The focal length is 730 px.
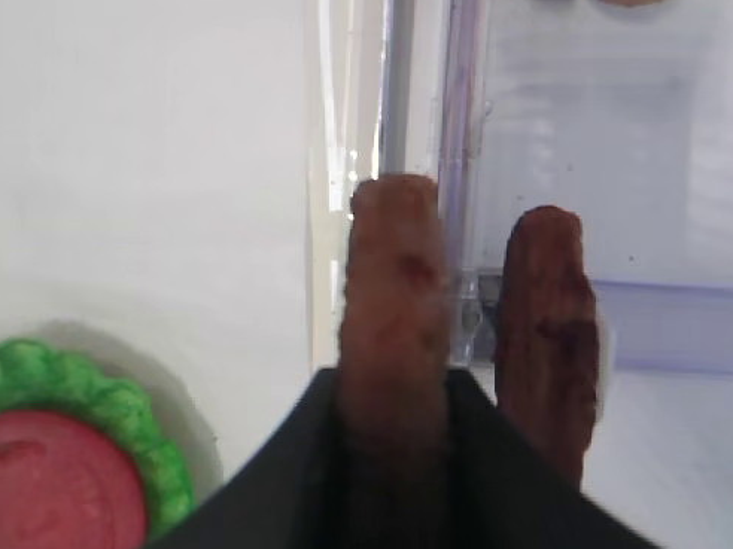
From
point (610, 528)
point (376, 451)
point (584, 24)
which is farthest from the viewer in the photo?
point (584, 24)

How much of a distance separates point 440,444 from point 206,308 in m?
0.192

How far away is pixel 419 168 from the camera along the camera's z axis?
26.2 cm

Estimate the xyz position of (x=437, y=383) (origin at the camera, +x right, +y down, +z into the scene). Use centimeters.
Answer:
(1.0, 1.5, 9.8)

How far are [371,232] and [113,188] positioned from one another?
18.9cm

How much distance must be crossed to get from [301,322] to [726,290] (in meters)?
0.157

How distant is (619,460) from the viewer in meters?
0.278

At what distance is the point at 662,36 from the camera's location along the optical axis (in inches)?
9.77

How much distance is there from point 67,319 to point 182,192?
0.216 feet

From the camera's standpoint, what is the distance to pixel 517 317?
0.194 metres

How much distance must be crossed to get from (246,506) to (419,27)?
20.9 centimetres

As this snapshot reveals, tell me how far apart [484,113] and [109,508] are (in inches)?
7.52

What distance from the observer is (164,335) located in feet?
0.912

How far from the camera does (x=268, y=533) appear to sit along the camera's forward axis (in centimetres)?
7.2

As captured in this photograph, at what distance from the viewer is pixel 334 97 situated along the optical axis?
0.258m

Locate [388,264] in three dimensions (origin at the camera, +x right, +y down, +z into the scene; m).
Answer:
(0.003, -0.001, 0.099)

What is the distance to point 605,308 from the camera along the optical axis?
268mm

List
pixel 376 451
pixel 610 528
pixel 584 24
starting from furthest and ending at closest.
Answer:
1. pixel 584 24
2. pixel 376 451
3. pixel 610 528

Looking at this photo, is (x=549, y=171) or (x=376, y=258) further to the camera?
(x=549, y=171)

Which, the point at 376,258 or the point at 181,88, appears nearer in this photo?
the point at 376,258

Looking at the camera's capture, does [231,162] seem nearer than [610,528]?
No

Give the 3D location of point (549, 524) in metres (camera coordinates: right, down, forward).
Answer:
(0.018, 0.025, 0.073)

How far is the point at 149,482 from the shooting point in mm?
266
